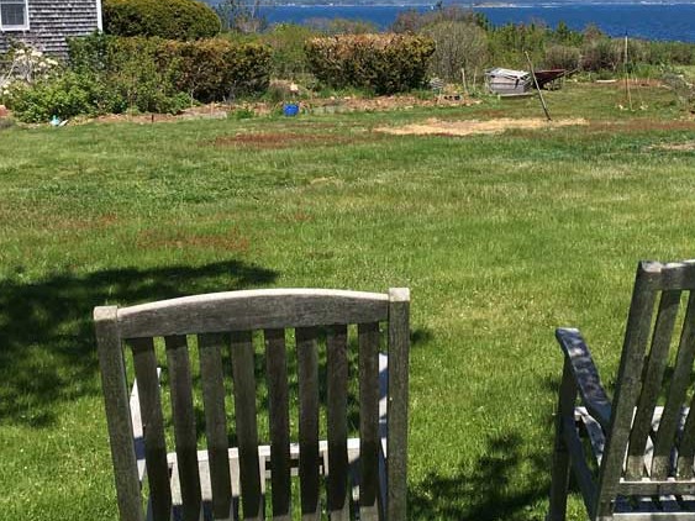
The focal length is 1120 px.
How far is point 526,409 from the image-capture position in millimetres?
5916

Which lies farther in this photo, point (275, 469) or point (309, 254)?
point (309, 254)

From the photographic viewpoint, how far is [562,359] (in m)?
6.77

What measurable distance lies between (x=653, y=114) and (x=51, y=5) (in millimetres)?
16705

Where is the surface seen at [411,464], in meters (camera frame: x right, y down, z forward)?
(0.30, 0.96, 5.25)

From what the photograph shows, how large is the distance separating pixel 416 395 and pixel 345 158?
1105 centimetres

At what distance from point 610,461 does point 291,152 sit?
48.6 ft

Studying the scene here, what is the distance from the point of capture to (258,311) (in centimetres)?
284

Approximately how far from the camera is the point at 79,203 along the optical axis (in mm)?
13108

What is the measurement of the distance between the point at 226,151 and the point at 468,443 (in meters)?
13.3

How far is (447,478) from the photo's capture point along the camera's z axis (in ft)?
16.6

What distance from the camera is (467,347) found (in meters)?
7.03

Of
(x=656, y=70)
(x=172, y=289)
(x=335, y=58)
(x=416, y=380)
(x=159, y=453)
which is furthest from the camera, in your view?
(x=656, y=70)

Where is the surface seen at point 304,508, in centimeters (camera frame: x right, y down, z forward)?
(-12, 71, 324)

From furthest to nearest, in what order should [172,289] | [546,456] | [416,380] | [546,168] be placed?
[546,168]
[172,289]
[416,380]
[546,456]

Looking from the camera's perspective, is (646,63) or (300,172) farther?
(646,63)

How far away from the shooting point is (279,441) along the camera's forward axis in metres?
3.12

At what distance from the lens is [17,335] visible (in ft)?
24.8

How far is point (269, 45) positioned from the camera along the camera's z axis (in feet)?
111

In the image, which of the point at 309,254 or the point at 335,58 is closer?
the point at 309,254

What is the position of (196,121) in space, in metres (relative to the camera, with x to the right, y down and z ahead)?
(-3.19, -2.98, 24.49)

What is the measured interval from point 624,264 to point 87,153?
36.7ft

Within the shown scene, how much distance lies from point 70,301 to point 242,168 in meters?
7.79
